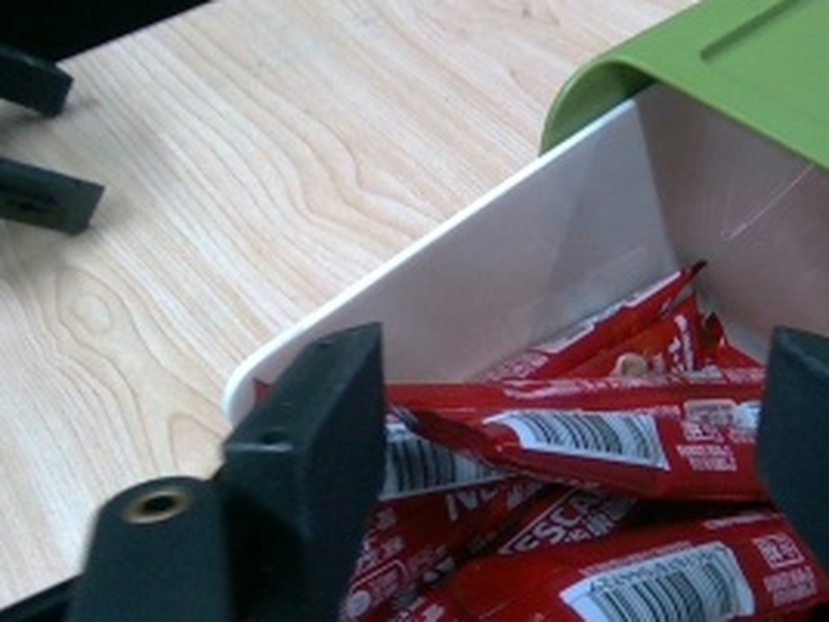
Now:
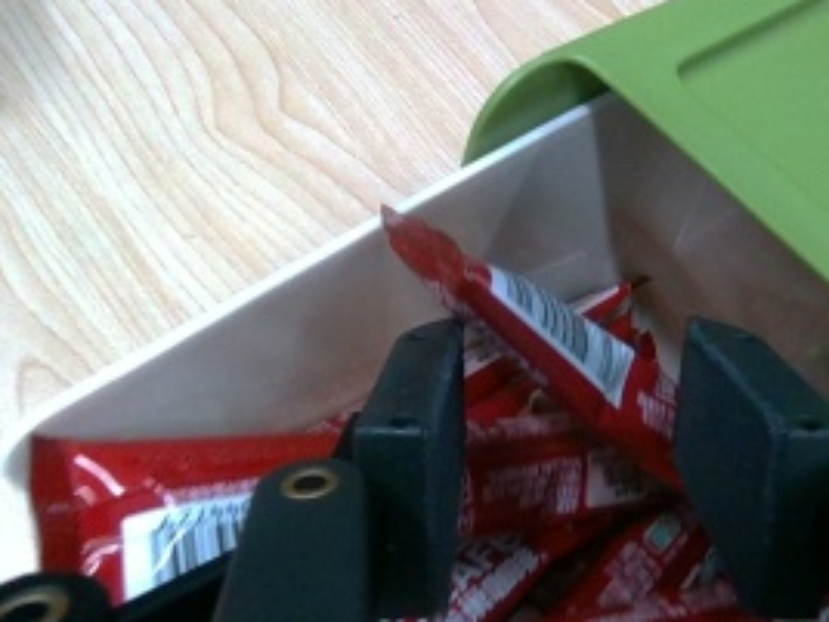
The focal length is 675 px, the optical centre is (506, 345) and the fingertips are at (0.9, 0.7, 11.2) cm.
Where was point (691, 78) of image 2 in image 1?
[715, 62]
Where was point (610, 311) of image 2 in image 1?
[674, 294]
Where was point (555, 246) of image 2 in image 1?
[614, 245]
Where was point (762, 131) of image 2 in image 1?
[783, 92]
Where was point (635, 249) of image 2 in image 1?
[689, 238]
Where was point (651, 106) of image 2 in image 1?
[689, 85]
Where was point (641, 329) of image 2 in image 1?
[706, 313]
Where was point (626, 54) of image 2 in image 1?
[659, 49]
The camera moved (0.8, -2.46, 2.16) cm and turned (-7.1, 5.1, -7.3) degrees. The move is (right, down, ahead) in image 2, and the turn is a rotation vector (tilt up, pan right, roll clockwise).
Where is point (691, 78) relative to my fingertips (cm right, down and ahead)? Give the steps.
In image 1: (715, 62)
Lens distortion: small
Corrected for the turn = (715, 62) rotated by (7.1, -5.1, 7.3) degrees = (702, -6)
Parallax in y = -6 - 78 = -84 px
Pixels from centre = -6 - 345 = -351 px
Depth = (focal length * move down - pixels from centre * move ahead) / parallax = (675 * (-2.46) - (-351) * 2.16) / (-84) = (-1660.5 - (-758.16)) / (-84) = -902.34 / (-84) = 10.7 cm
Right of the camera = (x - centre x) * depth / focal length = (691 - 506) * 10.7 / 675 = 2.9 cm
Down from the camera = (y - centre y) * depth / focal length = (78 - 345) * 10.7 / 675 = -4.2 cm
From the fingertips = (right, down, depth) - fingertips = (2.9, -4.2, 10.7) - (0.9, 0.7, 11.2) = (2.0, -4.9, -0.5) cm
Between the fingers? no
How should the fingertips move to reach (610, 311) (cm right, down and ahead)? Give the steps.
In image 1: (674, 294)
Lens distortion: small
Corrected for the turn = (674, 294) rotated by (7.1, -5.1, 7.3) degrees = (624, 229)
Parallax in y = 229 - 311 = -82 px
Pixels from centre = 229 - 345 = -116 px
Depth = (focal length * move down - pixels from centre * move ahead) / parallax = (675 * (-2.46) - (-116) * 2.16) / (-82) = (-1660.5 - (-250.56)) / (-82) = -1409.94 / (-82) = 17.2 cm
Right of the camera = (x - centre x) * depth / focal length = (610 - 506) * 17.2 / 675 = 2.7 cm
Down from the camera = (y - centre y) * depth / focal length = (311 - 345) * 17.2 / 675 = -0.9 cm
From the fingertips = (right, down, depth) - fingertips = (2.7, -0.9, 17.2) - (0.9, 0.7, 11.2) = (1.8, -1.6, 6.0) cm
Between the fingers? no
